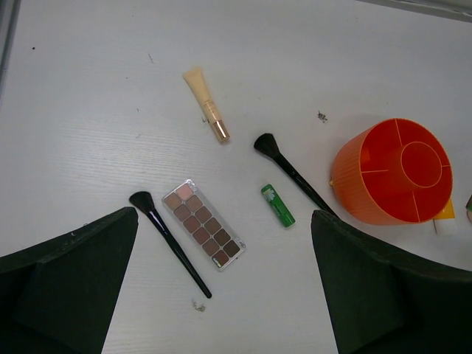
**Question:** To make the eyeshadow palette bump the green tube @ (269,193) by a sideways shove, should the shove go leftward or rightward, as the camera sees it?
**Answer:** Rightward.

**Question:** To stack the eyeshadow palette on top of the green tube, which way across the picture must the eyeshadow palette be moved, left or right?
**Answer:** Right.

